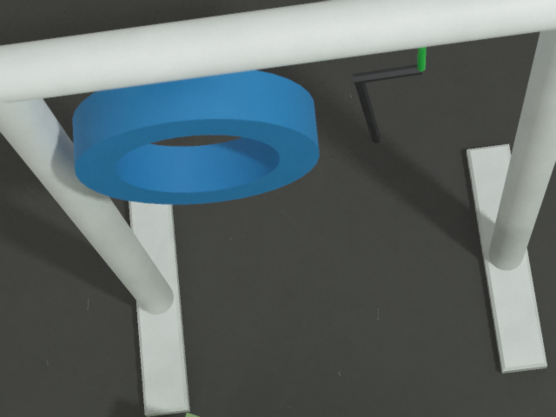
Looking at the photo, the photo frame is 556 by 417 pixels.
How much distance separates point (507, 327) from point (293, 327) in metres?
0.147

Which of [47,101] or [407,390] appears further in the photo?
[47,101]

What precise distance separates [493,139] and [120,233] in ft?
1.050

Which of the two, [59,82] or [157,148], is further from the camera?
[157,148]

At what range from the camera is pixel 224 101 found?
22.12 inches

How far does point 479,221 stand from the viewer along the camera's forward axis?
92.2 centimetres

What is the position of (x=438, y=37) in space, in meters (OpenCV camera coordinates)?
(0.065, -0.069, 0.536)

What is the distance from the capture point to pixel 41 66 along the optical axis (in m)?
0.539

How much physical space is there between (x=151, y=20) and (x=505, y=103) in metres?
0.272

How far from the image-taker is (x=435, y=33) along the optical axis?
0.534 metres

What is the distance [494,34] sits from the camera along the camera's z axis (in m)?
0.537

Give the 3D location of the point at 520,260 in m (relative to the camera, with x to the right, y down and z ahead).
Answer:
(0.164, 0.035, 0.895)

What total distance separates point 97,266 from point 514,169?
1.137ft

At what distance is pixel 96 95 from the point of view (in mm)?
579

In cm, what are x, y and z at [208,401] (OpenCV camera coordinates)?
(-4.7, 13.3, 91.1)

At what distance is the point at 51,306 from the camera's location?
3.089ft

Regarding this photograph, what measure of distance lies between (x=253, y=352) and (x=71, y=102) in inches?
9.27

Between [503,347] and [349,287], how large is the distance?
4.49 inches

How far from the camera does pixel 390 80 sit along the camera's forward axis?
97.1 centimetres

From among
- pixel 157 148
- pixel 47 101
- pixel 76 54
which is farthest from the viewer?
pixel 47 101

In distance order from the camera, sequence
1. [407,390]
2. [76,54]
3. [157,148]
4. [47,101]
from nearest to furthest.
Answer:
[76,54] < [157,148] < [407,390] < [47,101]

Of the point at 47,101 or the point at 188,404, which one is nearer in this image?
the point at 188,404

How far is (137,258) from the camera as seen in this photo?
0.803 m
